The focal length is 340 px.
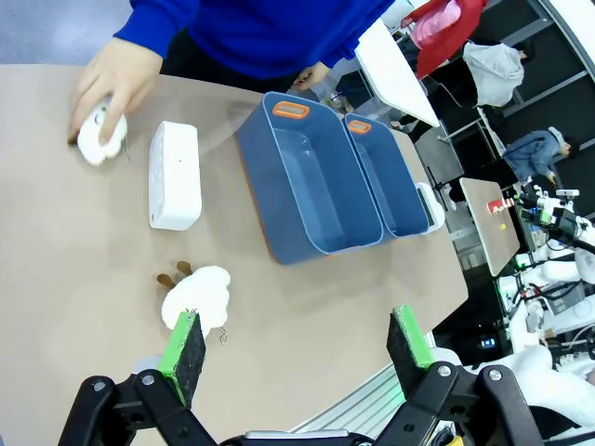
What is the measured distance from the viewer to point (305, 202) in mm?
614

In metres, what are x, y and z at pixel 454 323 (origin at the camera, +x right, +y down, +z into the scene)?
(1.015, 0.620, 1.963)

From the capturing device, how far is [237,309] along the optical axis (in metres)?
0.455

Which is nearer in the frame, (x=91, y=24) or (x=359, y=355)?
(x=359, y=355)

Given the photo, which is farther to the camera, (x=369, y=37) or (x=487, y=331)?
(x=487, y=331)

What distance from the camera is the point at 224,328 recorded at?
43.2cm

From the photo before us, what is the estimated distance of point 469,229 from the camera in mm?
1918

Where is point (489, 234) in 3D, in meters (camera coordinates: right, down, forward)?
(1.145, 0.039, 1.787)

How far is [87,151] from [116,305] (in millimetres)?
193

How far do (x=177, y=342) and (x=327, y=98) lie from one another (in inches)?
99.67

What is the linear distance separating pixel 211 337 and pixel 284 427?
0.571 feet

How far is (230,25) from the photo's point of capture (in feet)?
1.846

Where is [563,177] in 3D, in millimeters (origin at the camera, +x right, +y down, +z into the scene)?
(3193, -600, 3112)

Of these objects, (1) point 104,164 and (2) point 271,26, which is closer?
(1) point 104,164

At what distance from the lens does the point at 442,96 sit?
8.626 ft

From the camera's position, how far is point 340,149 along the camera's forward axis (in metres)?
0.638

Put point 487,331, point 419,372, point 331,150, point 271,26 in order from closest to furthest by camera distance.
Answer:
point 419,372 < point 271,26 < point 331,150 < point 487,331

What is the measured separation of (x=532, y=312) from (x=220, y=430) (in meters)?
2.386

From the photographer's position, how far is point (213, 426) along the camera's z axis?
0.367 meters

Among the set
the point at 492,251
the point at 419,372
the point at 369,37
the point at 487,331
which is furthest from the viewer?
the point at 487,331

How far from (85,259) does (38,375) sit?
149 mm

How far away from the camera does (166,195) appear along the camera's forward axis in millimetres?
365

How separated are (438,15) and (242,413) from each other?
7.887ft
